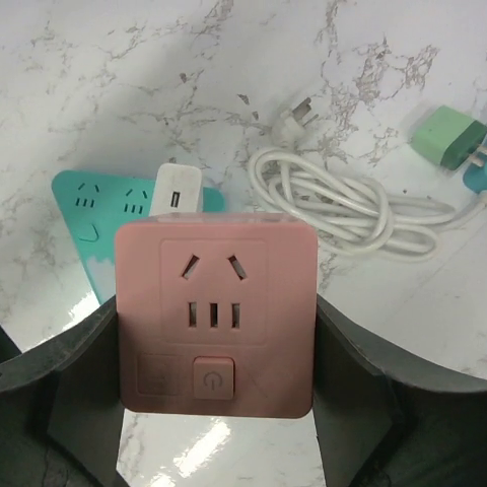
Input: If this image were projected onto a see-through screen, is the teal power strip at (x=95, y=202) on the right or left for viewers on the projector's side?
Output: Left
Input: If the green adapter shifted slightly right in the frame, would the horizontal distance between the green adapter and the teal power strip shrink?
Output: No
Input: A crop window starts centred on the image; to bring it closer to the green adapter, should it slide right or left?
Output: Right
